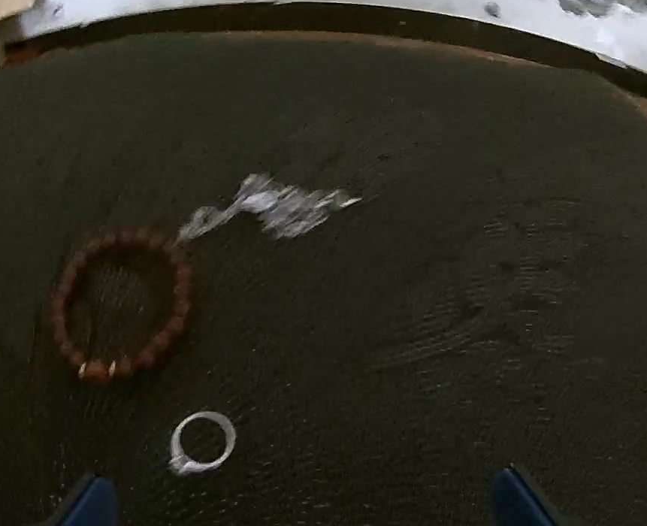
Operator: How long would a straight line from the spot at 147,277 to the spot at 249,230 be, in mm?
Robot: 45 mm
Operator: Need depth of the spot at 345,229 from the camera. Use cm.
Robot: 18.9 cm
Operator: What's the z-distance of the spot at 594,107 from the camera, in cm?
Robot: 28.6 cm
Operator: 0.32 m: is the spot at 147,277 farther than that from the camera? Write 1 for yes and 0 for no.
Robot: 0
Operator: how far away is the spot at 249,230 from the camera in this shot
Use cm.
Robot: 18.8 cm
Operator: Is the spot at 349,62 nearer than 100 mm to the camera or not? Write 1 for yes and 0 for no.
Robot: 0
